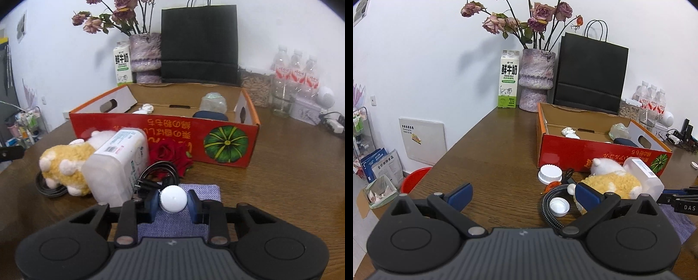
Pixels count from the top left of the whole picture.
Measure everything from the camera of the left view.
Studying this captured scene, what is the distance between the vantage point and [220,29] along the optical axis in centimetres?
34.6

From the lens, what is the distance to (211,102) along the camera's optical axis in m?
0.325

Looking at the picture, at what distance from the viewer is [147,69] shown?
0.510 meters

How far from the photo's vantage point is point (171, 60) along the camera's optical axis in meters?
0.470

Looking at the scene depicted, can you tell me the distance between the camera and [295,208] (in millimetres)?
152

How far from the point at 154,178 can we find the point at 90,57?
883mm

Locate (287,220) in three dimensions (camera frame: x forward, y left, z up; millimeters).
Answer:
(141, -134, -76)

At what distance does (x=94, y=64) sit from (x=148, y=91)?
0.573 meters

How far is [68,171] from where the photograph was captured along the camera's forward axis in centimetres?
14.6

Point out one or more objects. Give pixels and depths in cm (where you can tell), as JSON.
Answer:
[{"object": "small white round cap", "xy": [173, 199], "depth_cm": 15.1}, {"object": "red cardboard box", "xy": [223, 144], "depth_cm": 20.4}, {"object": "yellow plush toy", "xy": [64, 165], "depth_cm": 14.4}, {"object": "glass", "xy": [281, 103]}, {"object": "purple cloth", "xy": [202, 191], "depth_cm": 18.6}, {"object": "black cable", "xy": [160, 172]}]

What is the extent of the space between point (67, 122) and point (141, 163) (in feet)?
1.288

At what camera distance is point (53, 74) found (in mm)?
877

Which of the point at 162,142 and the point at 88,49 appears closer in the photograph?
the point at 162,142

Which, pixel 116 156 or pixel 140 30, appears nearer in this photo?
pixel 116 156

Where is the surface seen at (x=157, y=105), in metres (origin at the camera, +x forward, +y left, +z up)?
(0.444, 0.045, 0.143)

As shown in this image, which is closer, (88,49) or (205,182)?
(205,182)

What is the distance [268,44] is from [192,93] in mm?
363

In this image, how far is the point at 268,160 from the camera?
0.761 ft
